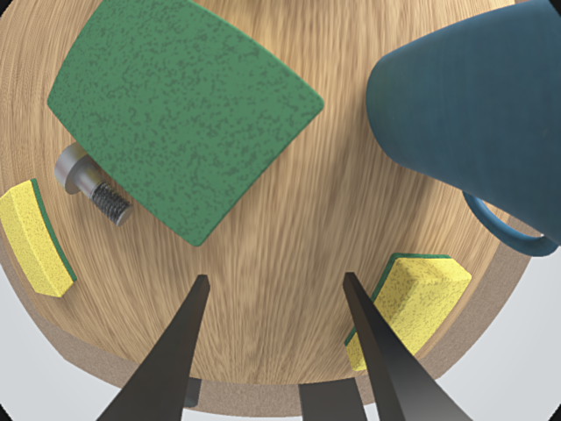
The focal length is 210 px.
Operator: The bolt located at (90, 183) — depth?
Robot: around 8.1 centimetres
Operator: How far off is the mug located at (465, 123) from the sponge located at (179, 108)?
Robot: around 8.7 centimetres
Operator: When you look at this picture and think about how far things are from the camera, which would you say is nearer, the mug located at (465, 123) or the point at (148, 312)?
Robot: the mug located at (465, 123)
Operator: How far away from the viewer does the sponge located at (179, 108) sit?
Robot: around 5.8 centimetres
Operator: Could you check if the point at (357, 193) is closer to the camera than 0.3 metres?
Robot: yes
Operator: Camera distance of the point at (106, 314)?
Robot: around 14.8 centimetres
